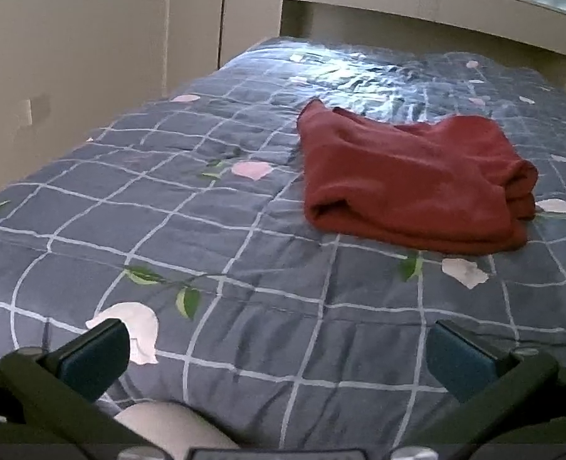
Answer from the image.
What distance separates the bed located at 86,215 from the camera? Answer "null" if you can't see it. about 35.9 centimeters
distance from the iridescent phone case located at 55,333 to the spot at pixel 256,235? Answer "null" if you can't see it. null
